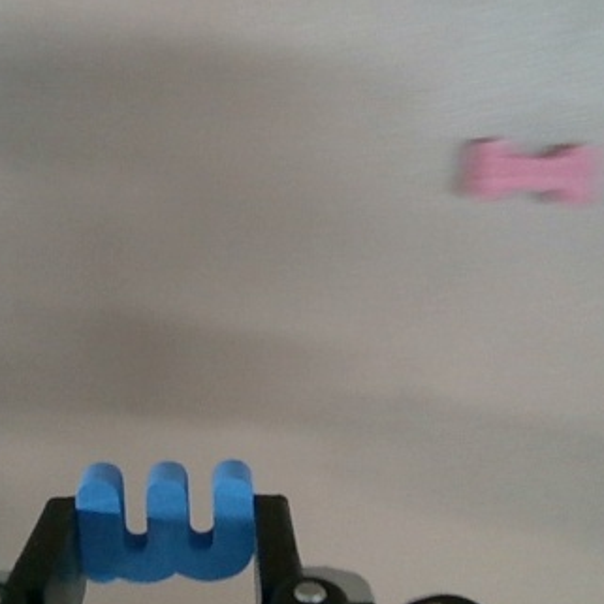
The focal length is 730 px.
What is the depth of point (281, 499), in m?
0.154
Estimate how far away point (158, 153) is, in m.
0.221
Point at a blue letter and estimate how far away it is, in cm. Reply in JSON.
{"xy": [164, 522], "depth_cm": 14.7}
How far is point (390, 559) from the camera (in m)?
0.248
